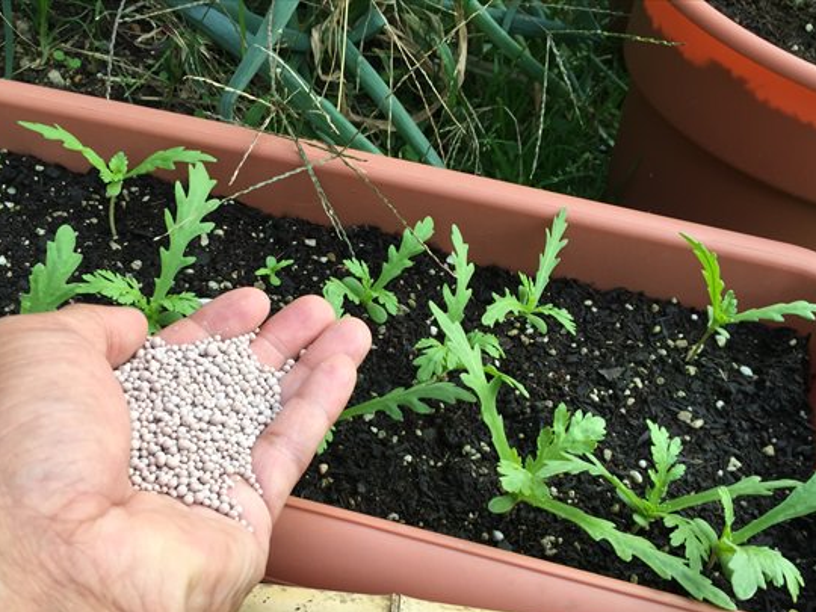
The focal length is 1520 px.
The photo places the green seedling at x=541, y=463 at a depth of 60.1 centimetres.
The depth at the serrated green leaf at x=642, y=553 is 59.3 centimetres.
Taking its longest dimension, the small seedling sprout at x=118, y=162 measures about 8.8 centimetres.
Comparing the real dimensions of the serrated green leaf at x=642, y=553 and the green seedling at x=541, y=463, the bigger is the green seedling.
